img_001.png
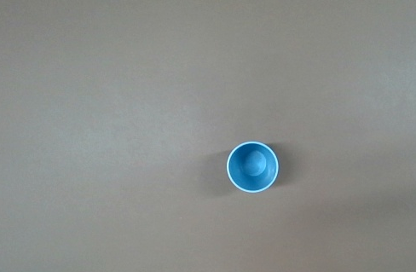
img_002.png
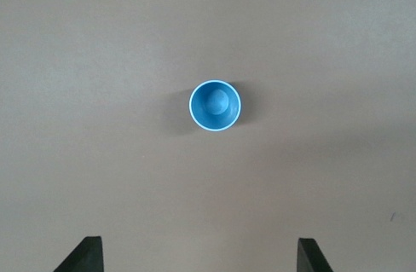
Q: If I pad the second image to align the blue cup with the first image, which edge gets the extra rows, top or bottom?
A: top
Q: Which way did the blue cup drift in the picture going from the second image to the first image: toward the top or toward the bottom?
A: toward the bottom
